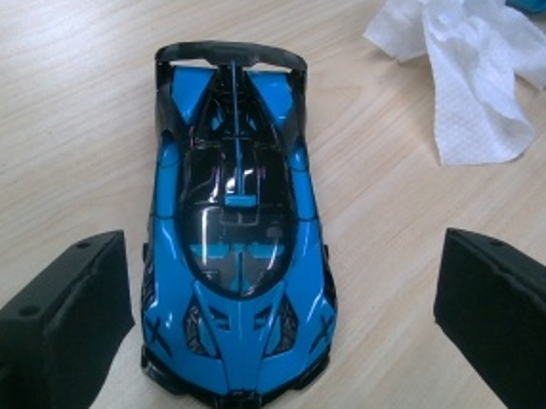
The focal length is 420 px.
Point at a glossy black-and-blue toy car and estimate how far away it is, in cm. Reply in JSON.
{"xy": [241, 312], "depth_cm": 13.8}
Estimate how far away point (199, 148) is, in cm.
16.4
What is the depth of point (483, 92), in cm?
22.3
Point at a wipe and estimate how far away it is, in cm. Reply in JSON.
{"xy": [482, 43], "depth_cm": 24.5}
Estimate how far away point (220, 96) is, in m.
0.177
